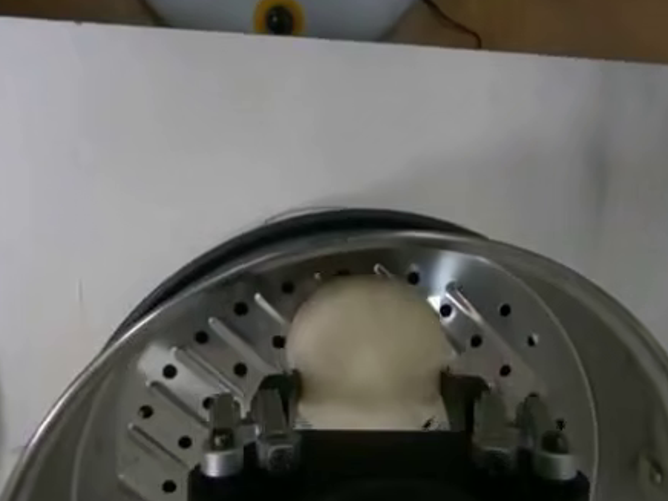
Checking: how far is the surface at (250,389) from the surface at (207,83)? (Unit: m) Number only.
0.228
Checking: how far is the tray near (189,394) from the surface at (592,434)? (Unit: m) Number only.
0.223
Checking: how far is the surface at (109,495) from the surface at (57,471)? (Unit: m) Number only.
0.045
Checking: how far is the surface at (366,98) from the surface at (270,186)? (Unit: m) Number only.
0.100
closer to camera: the tray near (189,394) or the surface at (366,98)?
tray near (189,394)
